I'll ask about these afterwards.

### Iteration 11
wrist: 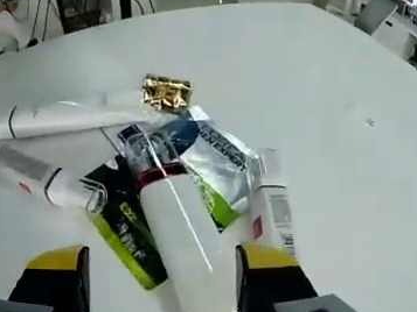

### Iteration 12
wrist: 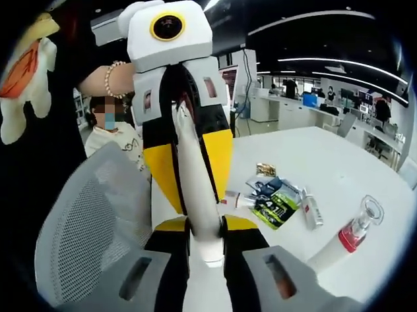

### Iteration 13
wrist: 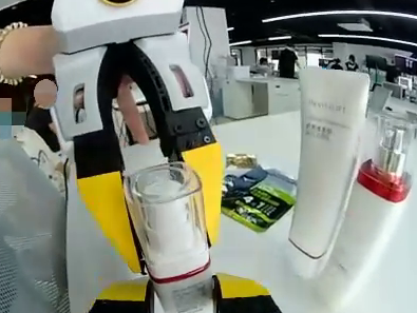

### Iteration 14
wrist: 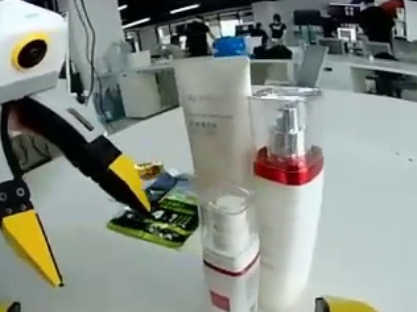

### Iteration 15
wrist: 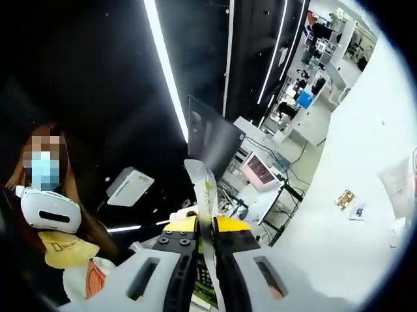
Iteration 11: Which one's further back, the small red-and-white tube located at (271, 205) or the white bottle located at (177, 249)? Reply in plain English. My answer is the small red-and-white tube.
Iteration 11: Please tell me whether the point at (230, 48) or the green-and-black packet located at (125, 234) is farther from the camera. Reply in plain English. The point at (230, 48) is the more distant one.
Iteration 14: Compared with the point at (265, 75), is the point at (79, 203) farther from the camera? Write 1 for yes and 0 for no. 0
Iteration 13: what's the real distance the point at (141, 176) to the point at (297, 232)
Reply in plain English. Roughly 15.9 cm.
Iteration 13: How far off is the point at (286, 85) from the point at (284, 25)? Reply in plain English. Estimated: 310.2 cm.
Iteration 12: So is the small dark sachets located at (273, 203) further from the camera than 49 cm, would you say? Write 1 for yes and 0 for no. 0
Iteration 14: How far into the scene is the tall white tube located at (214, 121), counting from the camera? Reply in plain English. It's roughly 18.4 cm from the lens.
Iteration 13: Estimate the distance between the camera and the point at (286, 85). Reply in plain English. Close to 273.5 cm.
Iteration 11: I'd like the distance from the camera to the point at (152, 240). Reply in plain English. Maybe 17.8 cm.
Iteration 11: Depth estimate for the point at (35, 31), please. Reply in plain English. Looks like 118.0 cm.
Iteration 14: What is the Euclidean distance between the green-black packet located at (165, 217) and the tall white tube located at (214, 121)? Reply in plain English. The distance is about 19.1 cm.
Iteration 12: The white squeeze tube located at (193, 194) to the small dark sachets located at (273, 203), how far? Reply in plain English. 27.5 cm
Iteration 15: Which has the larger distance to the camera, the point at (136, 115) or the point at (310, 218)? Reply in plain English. The point at (136, 115) lies farther out.
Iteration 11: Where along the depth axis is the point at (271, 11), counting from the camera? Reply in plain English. Its depth is about 62.4 cm.
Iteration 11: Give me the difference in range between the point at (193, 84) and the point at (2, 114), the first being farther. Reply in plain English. Just about 11.6 cm.
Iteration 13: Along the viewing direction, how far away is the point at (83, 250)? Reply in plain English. I'd estimate 23.4 cm.
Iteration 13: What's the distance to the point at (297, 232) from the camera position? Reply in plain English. It's about 18.5 cm away.
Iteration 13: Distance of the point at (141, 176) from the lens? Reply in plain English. Depth: 8.7 cm.
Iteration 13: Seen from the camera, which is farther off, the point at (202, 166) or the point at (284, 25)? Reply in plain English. That would be the point at (284, 25).
